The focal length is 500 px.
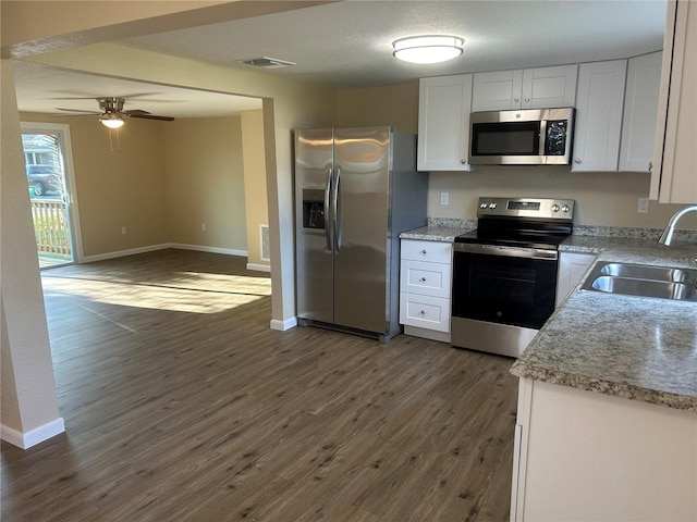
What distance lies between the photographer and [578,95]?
347cm

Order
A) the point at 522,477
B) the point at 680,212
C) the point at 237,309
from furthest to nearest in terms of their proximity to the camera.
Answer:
1. the point at 237,309
2. the point at 680,212
3. the point at 522,477

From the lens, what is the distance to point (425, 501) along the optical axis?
85.6 inches

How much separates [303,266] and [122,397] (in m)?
1.82

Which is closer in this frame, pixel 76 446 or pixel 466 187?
pixel 76 446

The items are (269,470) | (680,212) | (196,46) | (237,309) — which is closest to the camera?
(680,212)

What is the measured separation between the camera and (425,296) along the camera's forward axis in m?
4.05

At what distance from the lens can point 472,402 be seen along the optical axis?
3.06 meters

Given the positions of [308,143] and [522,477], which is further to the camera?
[308,143]

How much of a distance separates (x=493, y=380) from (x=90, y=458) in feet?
8.06

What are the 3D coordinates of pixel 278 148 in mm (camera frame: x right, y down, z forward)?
(-586, -941, 4141)

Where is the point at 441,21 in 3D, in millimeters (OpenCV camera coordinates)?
(462, -1191, 2461)

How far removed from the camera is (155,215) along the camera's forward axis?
847 cm

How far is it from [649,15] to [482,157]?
61.4 inches

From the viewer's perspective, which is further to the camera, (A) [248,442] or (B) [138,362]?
(B) [138,362]

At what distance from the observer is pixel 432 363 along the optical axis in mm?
3672

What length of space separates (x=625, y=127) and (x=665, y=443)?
2706mm

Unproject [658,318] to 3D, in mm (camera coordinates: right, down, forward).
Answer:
(1118, 206, 1791)

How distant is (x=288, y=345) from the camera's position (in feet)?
13.3

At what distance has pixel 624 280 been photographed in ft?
8.21

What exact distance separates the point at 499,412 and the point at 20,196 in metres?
2.83

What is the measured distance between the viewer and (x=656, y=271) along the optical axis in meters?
2.60

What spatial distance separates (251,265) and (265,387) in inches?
153
